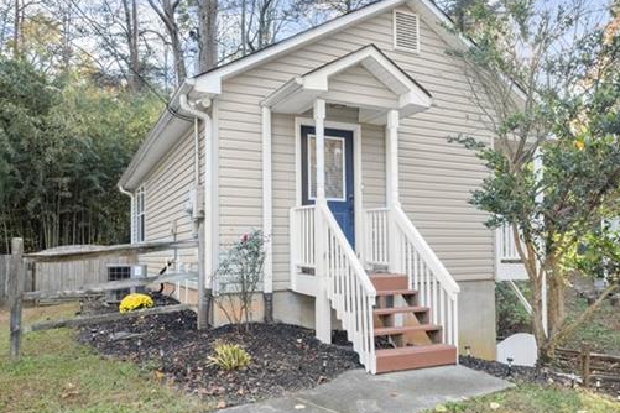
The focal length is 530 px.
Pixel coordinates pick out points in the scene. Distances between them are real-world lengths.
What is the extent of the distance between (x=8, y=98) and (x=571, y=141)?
44.7 ft

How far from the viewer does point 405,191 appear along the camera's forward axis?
8615 millimetres

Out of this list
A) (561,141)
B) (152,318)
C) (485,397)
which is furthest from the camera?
(152,318)

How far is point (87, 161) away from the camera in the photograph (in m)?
15.9

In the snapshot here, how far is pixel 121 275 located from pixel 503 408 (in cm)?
1350

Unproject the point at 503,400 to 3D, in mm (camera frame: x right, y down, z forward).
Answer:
(1720, 1721, 4456)

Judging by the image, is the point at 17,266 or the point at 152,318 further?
the point at 152,318

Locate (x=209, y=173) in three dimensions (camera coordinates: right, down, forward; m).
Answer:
(-1.34, -0.43, 7.49)

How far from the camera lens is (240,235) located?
7.47m

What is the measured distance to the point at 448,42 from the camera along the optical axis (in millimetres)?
9339

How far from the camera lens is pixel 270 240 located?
758 centimetres

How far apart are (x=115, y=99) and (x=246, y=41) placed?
186 inches

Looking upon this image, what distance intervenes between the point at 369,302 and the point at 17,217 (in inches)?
529

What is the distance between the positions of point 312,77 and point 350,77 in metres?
0.77

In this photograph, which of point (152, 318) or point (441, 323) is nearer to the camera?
point (441, 323)

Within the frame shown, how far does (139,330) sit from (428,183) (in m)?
5.04

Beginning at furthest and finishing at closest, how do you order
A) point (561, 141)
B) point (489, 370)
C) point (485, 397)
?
point (561, 141), point (489, 370), point (485, 397)

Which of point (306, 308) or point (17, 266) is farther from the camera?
point (306, 308)

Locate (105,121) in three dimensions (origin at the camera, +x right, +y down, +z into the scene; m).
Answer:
(-5.76, -2.37, 15.97)

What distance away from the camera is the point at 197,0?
57.0ft

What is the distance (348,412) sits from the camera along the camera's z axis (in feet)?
14.1

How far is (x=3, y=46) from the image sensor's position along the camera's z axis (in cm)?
1807

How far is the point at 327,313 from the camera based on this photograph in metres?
6.59
